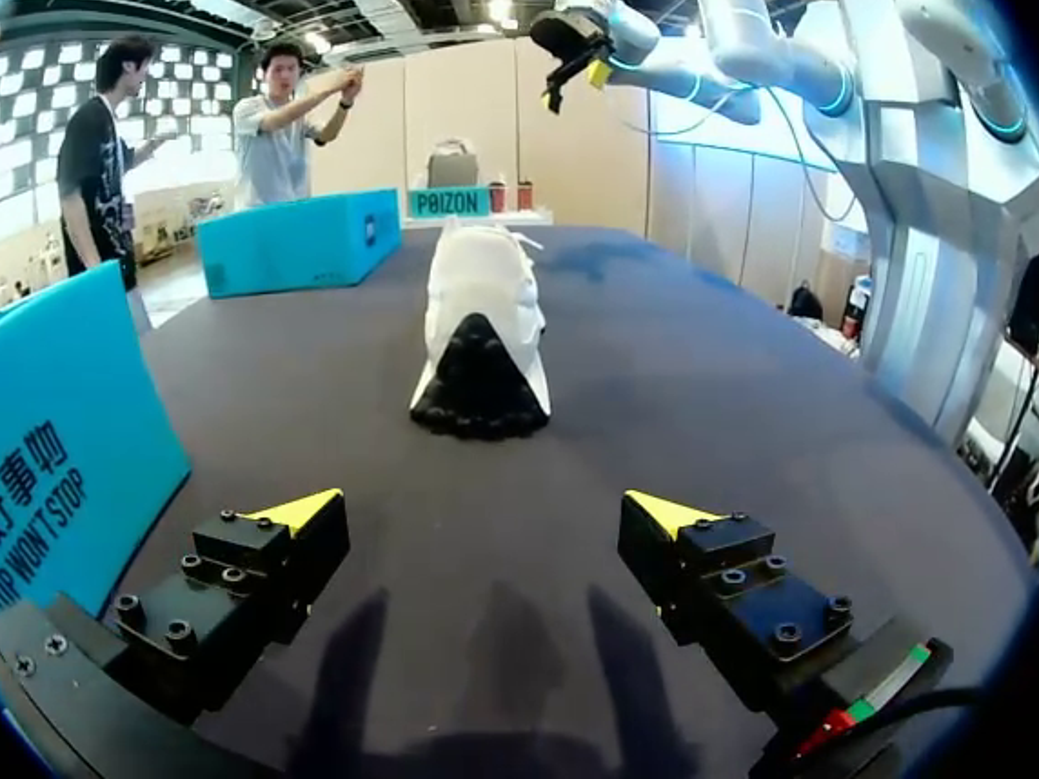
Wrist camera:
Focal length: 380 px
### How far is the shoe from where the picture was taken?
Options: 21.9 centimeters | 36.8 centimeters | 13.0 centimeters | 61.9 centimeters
21.9 centimeters

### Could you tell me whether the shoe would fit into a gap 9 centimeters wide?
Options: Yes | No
Yes

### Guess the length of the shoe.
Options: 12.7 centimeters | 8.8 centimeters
12.7 centimeters

